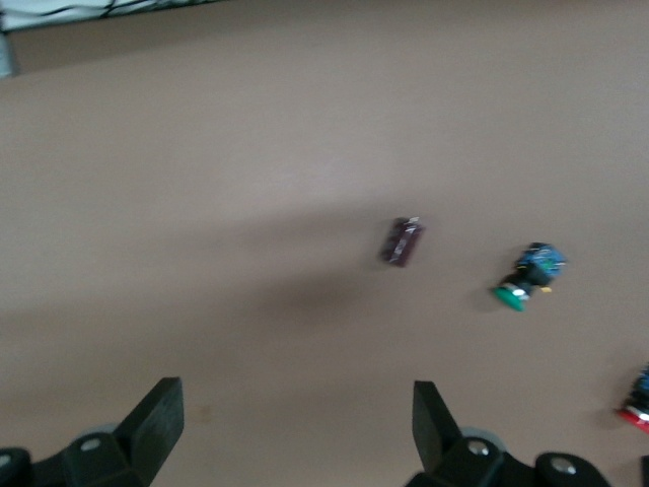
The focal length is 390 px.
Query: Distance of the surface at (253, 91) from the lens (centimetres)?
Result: ~42.7 cm
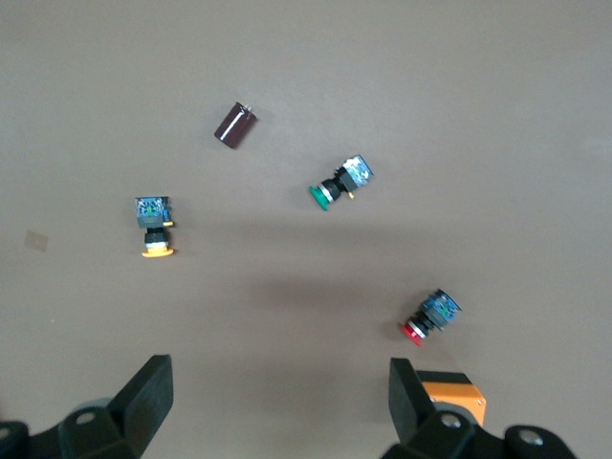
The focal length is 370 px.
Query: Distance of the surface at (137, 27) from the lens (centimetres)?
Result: ~45.9 cm
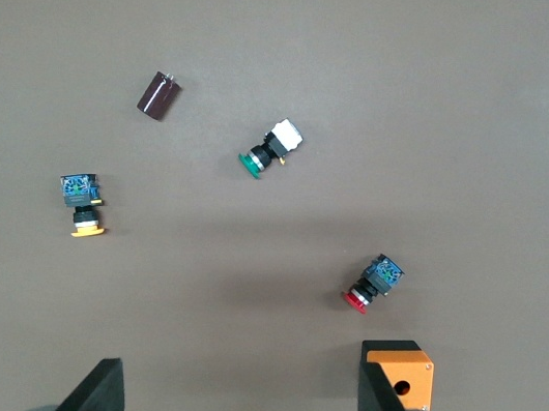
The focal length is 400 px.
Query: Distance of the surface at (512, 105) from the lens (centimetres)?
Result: ~51.7 cm
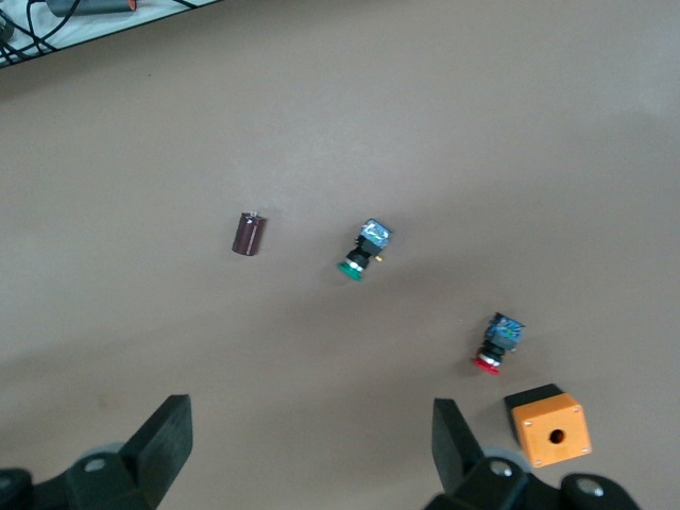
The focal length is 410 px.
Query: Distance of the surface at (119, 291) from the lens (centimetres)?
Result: ~55.6 cm
